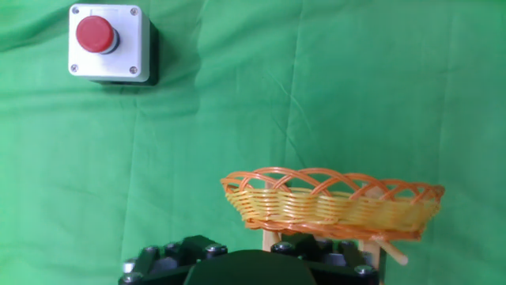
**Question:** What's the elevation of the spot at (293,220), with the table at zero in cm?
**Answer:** 13.1 centimeters

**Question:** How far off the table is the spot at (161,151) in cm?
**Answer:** 0.0 centimeters

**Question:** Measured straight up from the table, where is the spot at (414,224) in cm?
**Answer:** 13.2 centimeters

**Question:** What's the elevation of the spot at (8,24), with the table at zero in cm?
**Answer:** 0.0 centimeters

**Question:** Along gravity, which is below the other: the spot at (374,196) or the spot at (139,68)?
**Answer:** the spot at (139,68)

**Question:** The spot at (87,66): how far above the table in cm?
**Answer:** 6.8 centimeters

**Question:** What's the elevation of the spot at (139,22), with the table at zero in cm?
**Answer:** 6.7 centimeters

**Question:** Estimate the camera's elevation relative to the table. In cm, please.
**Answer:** 42.7 centimeters

